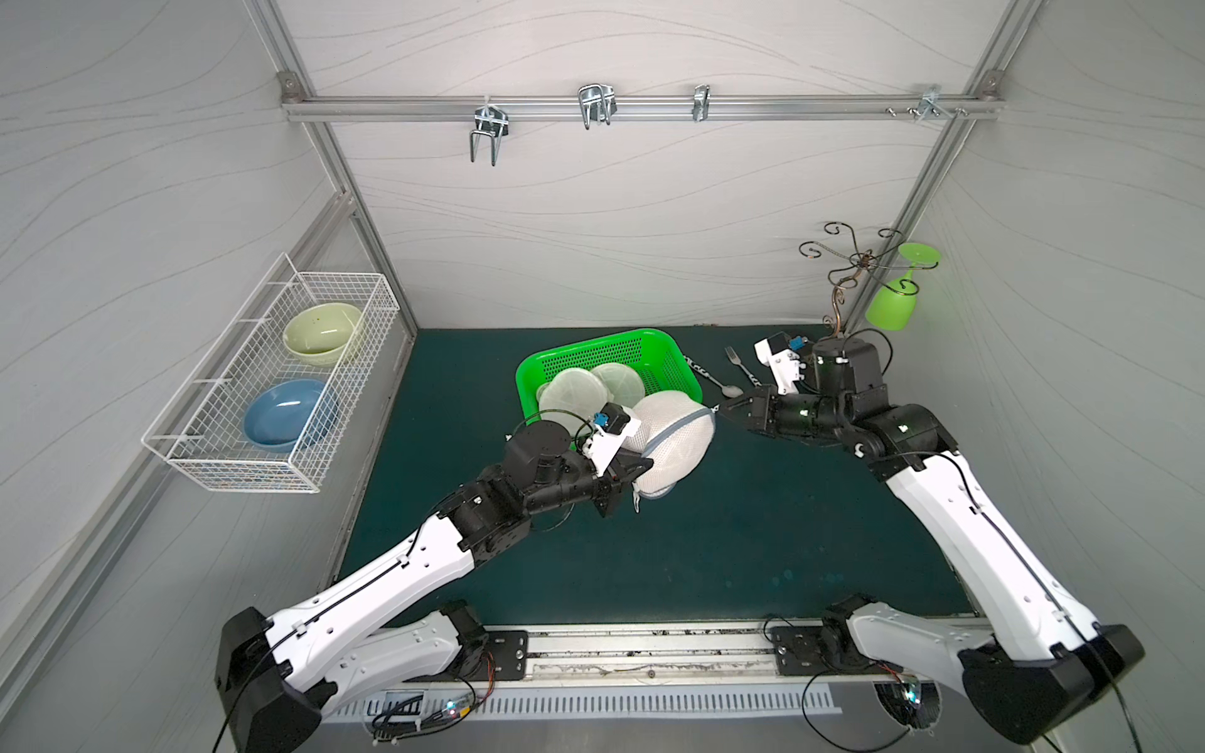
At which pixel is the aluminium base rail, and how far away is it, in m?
(482, 656), 0.743 m
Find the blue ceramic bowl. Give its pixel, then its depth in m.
(274, 418), 0.658 m
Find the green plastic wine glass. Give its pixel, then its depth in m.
(893, 306), 0.972 m
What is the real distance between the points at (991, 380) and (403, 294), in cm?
127.3
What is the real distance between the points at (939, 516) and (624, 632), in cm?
53.9
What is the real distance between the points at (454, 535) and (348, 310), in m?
0.446
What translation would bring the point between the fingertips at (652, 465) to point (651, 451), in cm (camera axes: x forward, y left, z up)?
-1.7, 0.3, 2.4
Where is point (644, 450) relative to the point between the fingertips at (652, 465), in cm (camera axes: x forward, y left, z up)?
-1.5, 1.2, 2.5
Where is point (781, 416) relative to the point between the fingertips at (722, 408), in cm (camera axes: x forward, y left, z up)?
-9.6, -5.6, -0.3
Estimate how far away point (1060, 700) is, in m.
0.365
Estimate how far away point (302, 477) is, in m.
0.573
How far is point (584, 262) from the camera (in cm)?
112.0
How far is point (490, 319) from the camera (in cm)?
125.5
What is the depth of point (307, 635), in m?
0.414
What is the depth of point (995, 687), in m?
0.421
